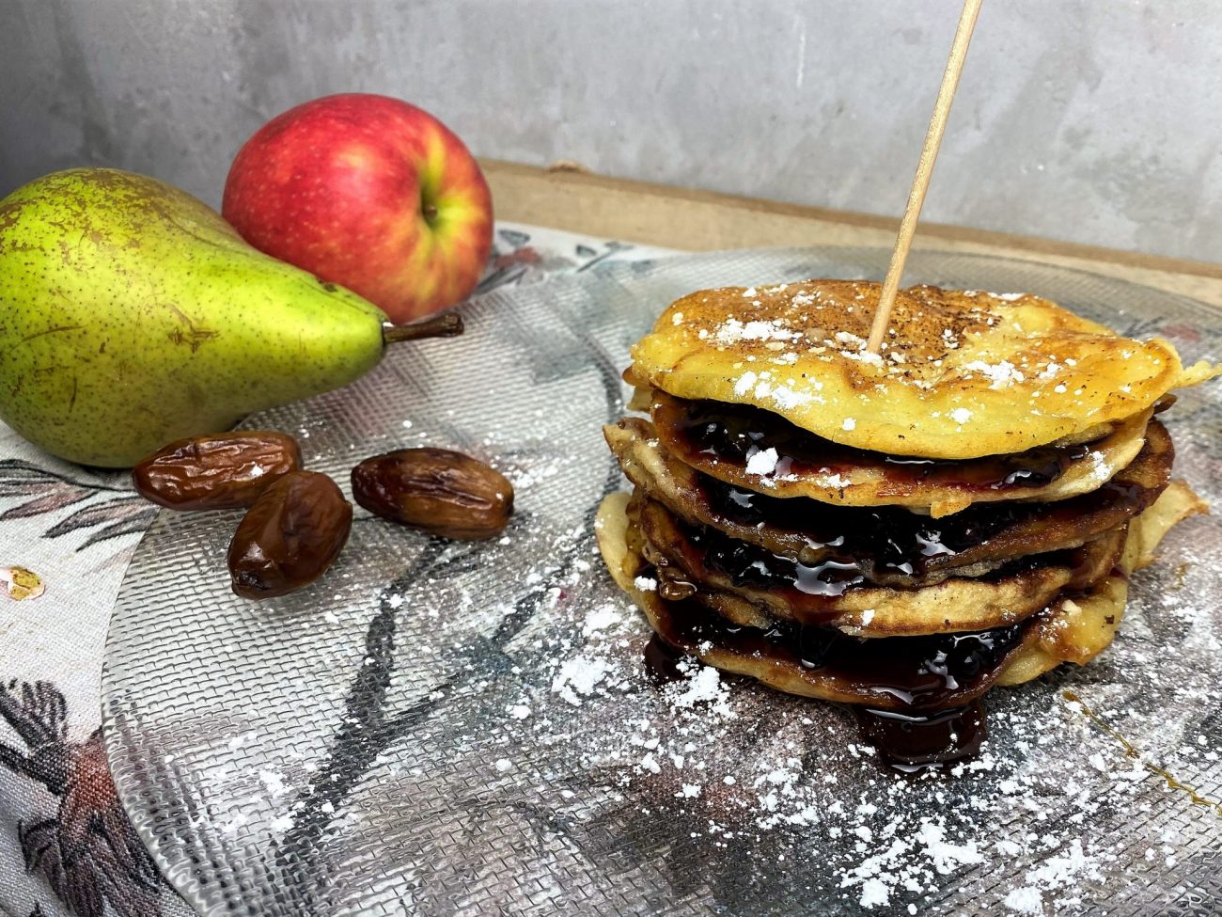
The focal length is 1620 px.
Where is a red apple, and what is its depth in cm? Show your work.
Position in the image: (366, 200)
Edges: (239, 151), (488, 249)
Size in pixels = √((488 − 239)² + (249 − 151)²) = 268 px
Real size ≈ 7.3 cm
Depth = focal length × real size / size in pixels = 1620 × 7.3 / 268 = 44.1 cm
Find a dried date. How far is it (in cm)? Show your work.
Position in the image: (216, 469)
Edges: (134, 484), (301, 453)
Size in pixels = √((301 − 134)² + (484 − 453)²) = 170 px
Real size ≈ 3.8 cm
Depth = focal length × real size / size in pixels = 1620 × 3.8 / 170 = 36.2 cm
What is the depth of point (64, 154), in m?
0.578
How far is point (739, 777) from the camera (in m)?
0.310
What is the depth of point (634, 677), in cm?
33.0
